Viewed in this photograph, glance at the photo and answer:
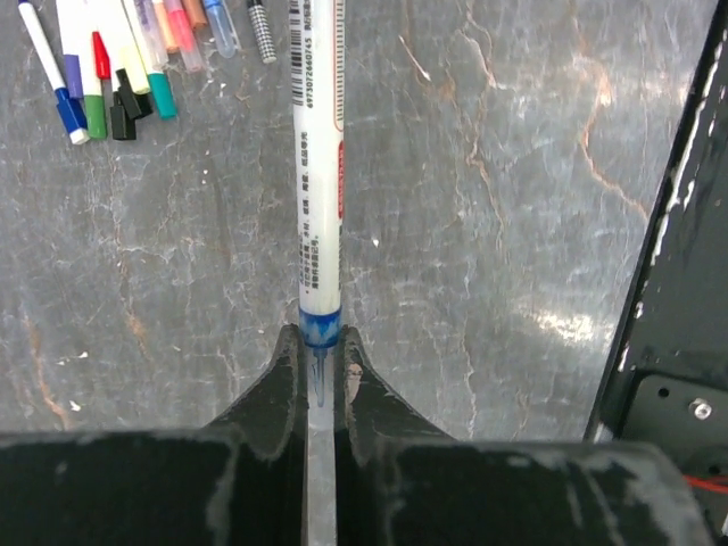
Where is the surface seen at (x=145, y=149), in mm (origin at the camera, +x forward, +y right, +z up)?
(351, -161, 91)

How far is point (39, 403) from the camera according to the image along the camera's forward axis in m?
0.399

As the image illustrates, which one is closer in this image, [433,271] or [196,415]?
[433,271]

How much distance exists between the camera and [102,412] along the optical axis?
0.389m

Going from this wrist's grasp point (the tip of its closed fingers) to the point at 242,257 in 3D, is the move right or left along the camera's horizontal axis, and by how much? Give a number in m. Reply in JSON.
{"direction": "left", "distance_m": 0.076}

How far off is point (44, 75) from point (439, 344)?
0.354 m

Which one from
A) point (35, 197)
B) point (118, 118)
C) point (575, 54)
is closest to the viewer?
point (575, 54)

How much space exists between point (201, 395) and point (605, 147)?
1.071 ft

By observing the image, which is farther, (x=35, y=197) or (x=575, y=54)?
(x=35, y=197)

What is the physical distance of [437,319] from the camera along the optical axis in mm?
335

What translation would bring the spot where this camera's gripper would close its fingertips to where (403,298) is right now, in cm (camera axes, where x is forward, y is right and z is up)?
(18.8, 3.8, 0.2)

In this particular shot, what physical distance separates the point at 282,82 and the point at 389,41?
75 millimetres

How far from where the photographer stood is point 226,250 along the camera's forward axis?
35.2 cm

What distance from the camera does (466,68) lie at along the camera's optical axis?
310mm

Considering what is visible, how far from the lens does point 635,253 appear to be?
310mm

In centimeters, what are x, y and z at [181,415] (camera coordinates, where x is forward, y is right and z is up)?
(37.8, -14.4, -11.3)

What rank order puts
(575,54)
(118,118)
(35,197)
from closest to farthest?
1. (575,54)
2. (118,118)
3. (35,197)

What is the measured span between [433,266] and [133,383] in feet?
0.832

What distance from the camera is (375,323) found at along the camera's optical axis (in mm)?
342

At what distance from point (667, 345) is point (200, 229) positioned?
317mm

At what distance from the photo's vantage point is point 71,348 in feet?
1.265

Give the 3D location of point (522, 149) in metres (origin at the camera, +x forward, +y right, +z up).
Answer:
(0.311, 0.097, 0.076)

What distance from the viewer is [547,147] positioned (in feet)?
1.014

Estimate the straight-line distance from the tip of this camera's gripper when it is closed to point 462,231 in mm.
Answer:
196

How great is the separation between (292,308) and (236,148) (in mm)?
120

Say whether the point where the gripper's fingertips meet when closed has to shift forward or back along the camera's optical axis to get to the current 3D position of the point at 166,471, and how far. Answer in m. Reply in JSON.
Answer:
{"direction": "back", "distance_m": 0.117}

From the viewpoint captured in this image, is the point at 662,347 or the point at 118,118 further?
the point at 118,118
